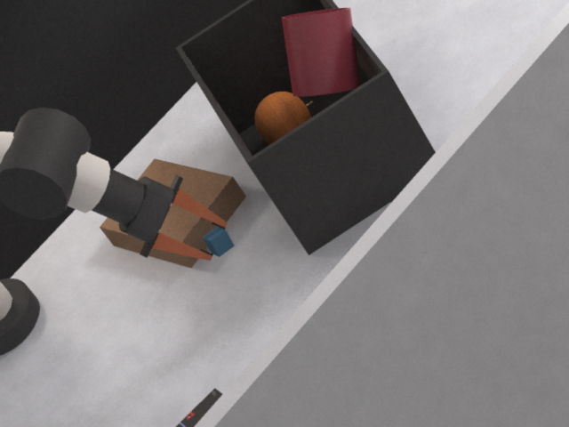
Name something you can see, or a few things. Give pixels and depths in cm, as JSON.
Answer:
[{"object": "mug", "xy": [321, 52], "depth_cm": 231.5}]

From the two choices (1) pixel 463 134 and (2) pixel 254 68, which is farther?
(2) pixel 254 68

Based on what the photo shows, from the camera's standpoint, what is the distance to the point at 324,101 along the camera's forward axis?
2.547m

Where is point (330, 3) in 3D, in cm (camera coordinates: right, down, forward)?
(5.8, -26.5, 239.7)

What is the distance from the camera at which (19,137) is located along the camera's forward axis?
215.1 centimetres

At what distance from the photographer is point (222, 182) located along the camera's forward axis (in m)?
2.467

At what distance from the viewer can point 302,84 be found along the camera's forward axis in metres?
2.332

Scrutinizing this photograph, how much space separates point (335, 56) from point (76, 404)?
1.764 feet

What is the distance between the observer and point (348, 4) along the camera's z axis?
2.680 meters

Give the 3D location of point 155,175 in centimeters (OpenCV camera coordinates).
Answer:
(-17.3, -5.1, 254.4)

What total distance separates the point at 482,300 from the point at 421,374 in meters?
0.097

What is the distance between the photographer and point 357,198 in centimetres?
233.5

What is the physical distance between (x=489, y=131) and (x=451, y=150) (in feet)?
0.153

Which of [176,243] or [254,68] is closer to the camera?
[176,243]

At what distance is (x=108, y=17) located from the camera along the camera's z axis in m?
2.775

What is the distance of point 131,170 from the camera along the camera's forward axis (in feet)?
8.683

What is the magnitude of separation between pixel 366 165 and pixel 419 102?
187 mm

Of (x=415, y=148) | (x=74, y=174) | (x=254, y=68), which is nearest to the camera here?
(x=74, y=174)
